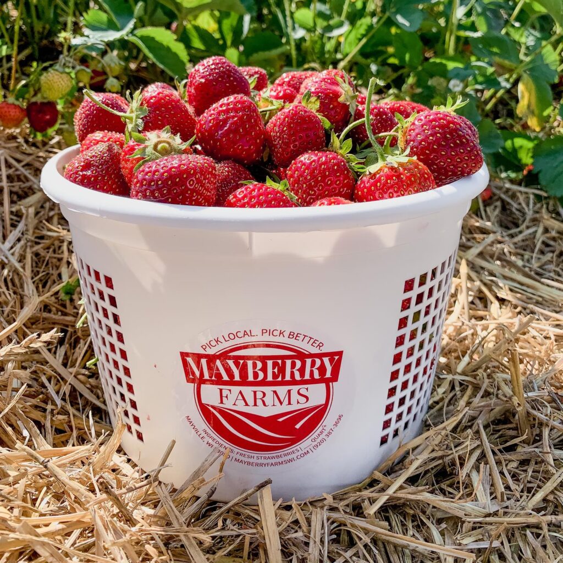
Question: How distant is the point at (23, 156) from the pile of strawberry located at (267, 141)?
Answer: 271 mm

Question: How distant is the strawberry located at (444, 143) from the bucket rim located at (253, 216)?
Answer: 117 mm

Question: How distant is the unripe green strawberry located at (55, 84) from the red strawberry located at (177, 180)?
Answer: 264 mm

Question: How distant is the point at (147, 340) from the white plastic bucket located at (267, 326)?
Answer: 63 mm

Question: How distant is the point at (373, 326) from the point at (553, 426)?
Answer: 147 mm

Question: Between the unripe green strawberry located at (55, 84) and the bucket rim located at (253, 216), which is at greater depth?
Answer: The unripe green strawberry

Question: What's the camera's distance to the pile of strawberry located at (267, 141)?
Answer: 515 mm

